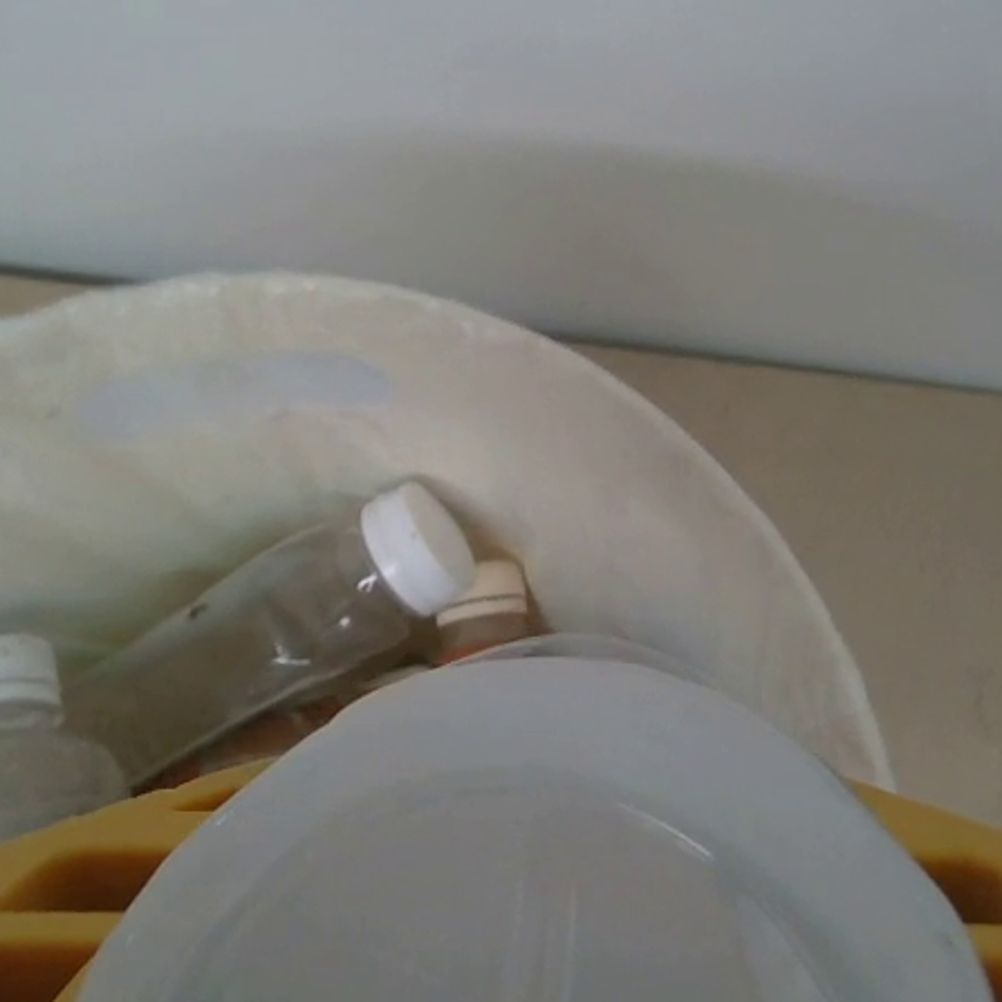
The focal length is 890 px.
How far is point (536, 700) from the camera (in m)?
0.07
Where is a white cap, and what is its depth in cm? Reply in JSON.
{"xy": [415, 548], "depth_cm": 26.6}
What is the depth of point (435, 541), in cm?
26.9
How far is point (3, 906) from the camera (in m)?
0.06
